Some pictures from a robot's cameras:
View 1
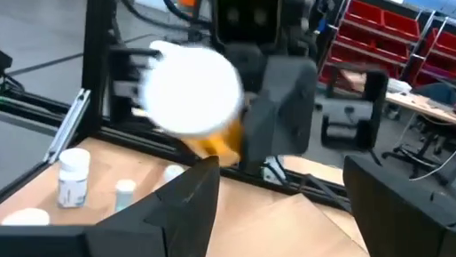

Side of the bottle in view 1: left.
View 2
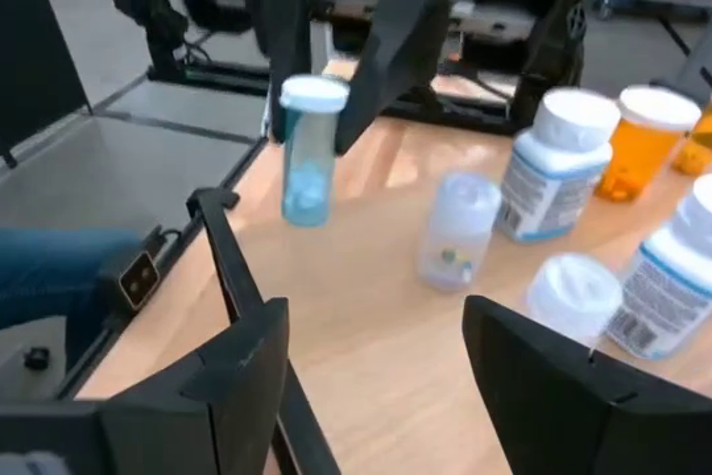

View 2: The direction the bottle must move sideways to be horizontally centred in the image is left.
